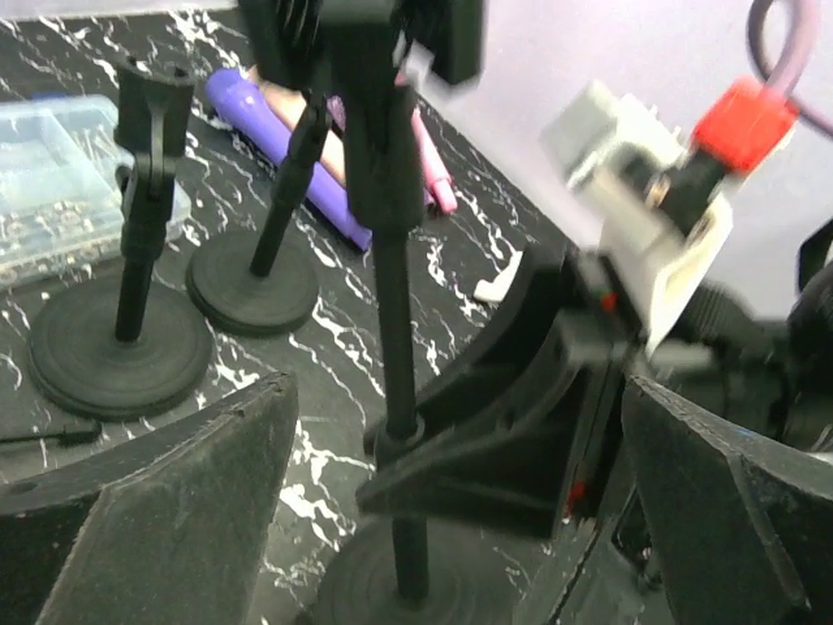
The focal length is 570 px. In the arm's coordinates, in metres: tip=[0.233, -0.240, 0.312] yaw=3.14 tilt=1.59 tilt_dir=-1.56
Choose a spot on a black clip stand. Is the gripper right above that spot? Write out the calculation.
Black clip stand: pixel (117, 337)
Spot straight below the gripper: (231, 619)
Error right in the image ≈ -0.123 m
Error up in the image ≈ 0.158 m
Image right, in the arm's axes = (cos(yaw), sin(yaw)) = (cos(3.14), sin(3.14)) = (-1.000, 0.002)
Image up, in the arm's axes = (-sin(yaw), cos(yaw)) = (-0.002, -1.000)
Move = error right × image right + error up × image up = -0.123 × (-1.000, 0.002) + 0.158 × (-0.002, -1.000) = (0.123, -0.158) m
Goal = tip + move = (0.233, -0.240) + (0.123, -0.158) = (0.356, -0.398) m
Distance to move = √(0.123² + (-0.158)²) = 0.200 m
Lined up (within 0.02 m)? 0.200 ≥ 0.02, so no
